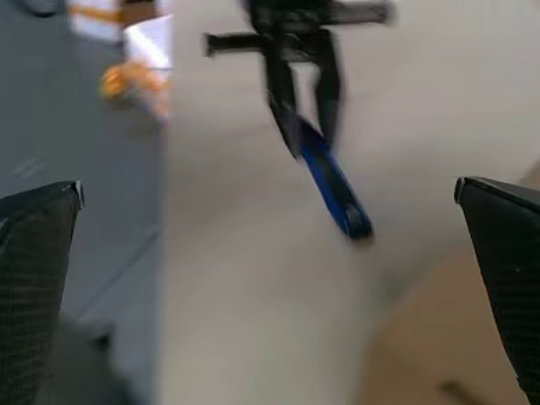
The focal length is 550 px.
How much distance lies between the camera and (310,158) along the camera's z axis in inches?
12.29

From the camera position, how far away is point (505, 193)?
0.295 ft

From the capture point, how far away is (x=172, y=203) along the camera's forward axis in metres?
0.328

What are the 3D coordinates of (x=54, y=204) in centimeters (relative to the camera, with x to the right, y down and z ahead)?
(-3.5, 0.0, 8.8)

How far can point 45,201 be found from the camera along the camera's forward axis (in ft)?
0.280

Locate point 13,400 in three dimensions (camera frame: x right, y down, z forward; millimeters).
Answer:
(-33, 26, 71)

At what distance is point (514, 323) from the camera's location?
0.087 meters

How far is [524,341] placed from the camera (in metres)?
0.084

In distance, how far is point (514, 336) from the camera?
0.285ft

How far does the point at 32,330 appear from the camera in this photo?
77 millimetres

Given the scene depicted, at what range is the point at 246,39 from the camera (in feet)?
1.108

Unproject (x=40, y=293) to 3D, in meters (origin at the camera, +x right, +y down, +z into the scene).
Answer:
(-0.034, 0.013, 0.080)
